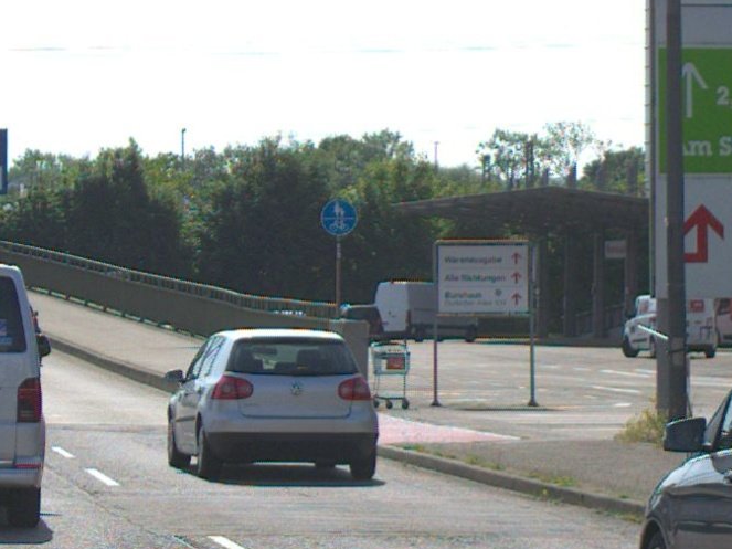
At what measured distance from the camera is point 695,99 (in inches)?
1698

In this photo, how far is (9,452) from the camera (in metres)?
26.1

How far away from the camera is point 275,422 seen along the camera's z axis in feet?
117

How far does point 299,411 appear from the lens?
35667 mm
